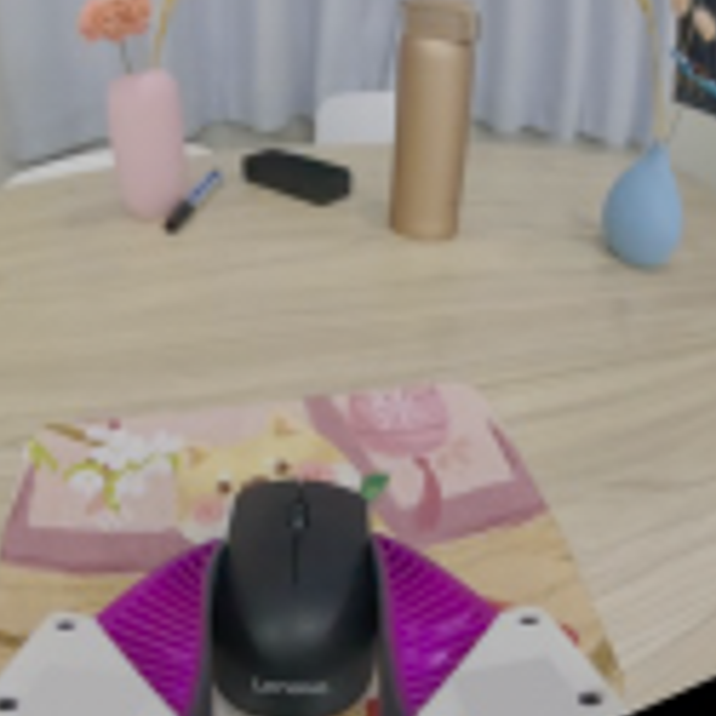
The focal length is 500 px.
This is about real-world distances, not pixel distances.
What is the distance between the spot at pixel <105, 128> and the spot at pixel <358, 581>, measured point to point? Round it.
107 centimeters.

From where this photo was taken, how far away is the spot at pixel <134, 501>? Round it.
21 centimeters.

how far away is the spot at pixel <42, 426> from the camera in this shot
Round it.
24 centimeters.

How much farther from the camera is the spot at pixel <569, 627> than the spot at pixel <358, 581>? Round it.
5 centimeters.

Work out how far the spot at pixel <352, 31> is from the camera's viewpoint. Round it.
88 centimeters.

